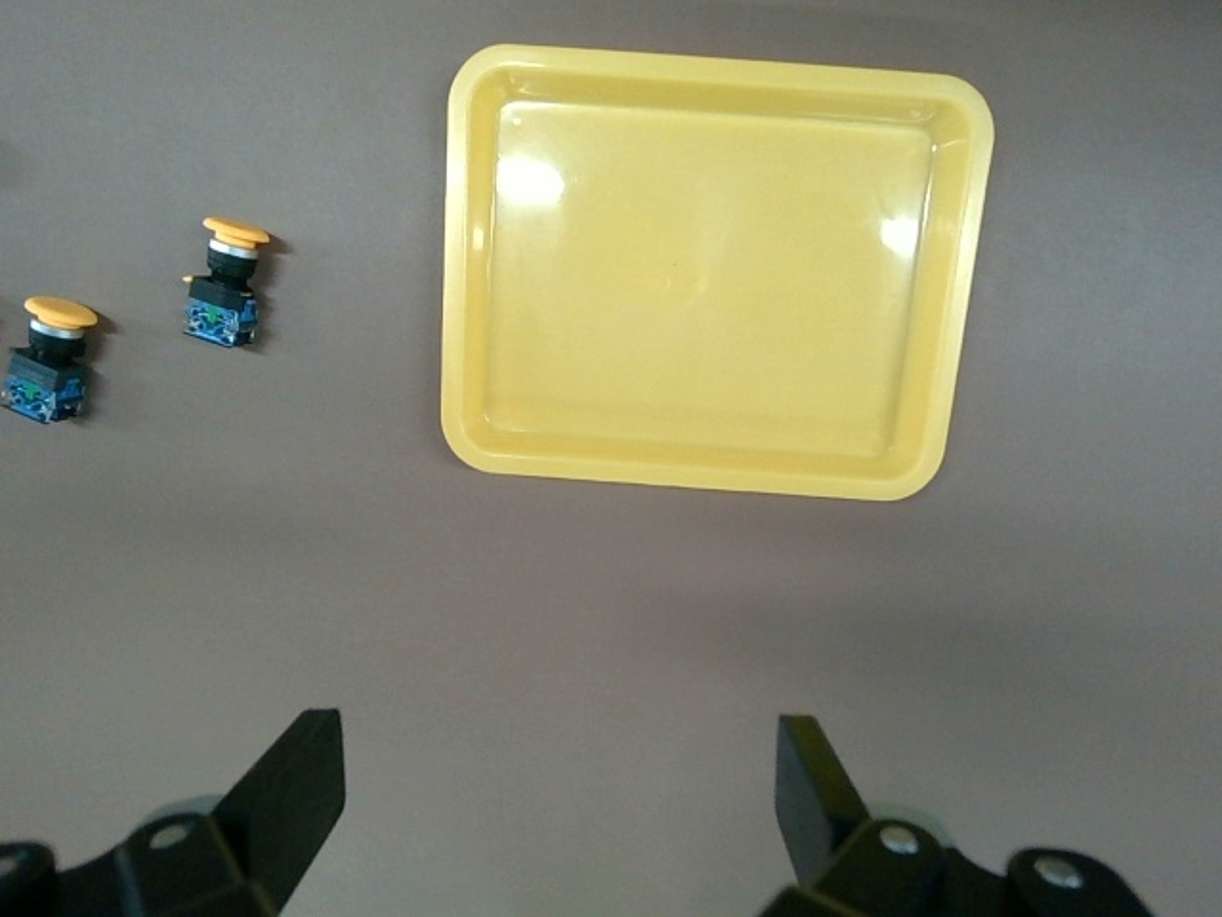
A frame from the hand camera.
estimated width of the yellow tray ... 33.6 centimetres
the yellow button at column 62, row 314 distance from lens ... 48.3 centimetres
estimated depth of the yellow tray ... 49.0 centimetres
